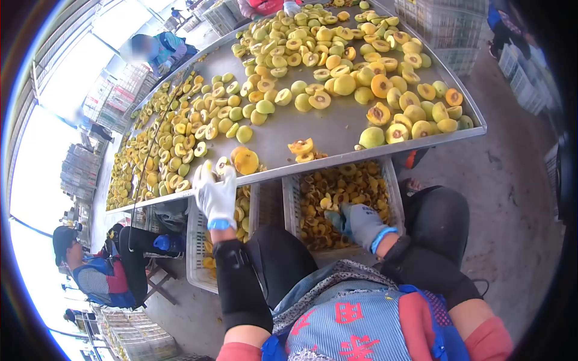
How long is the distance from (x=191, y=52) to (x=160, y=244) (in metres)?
1.603

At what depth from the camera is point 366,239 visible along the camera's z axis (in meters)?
0.327

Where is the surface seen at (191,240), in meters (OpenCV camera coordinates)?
(-0.438, 0.283, 0.719)

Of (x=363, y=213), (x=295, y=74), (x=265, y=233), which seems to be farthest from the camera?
(x=295, y=74)

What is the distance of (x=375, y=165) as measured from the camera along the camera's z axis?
0.648m

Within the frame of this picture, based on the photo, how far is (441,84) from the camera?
357 millimetres

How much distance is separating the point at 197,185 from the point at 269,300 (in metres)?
0.335

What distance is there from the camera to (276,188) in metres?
0.818

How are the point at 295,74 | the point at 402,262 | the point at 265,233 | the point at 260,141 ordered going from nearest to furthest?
the point at 402,262, the point at 265,233, the point at 260,141, the point at 295,74

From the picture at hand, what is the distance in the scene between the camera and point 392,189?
0.498 meters

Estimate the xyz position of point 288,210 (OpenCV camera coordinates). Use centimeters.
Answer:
(0.1, 10.5, 58.3)

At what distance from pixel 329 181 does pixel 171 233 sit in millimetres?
1029

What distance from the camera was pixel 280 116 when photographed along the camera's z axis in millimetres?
575

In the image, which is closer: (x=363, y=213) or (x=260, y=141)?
(x=363, y=213)

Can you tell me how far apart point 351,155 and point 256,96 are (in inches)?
16.38

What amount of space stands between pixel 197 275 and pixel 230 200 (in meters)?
0.597

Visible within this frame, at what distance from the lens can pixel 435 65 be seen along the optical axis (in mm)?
380

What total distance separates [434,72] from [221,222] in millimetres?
764

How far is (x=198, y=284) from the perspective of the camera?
2.095 ft

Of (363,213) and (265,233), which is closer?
(363,213)

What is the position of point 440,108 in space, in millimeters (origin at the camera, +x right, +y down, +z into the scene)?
(362, -164, 308)

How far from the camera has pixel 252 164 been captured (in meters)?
0.503
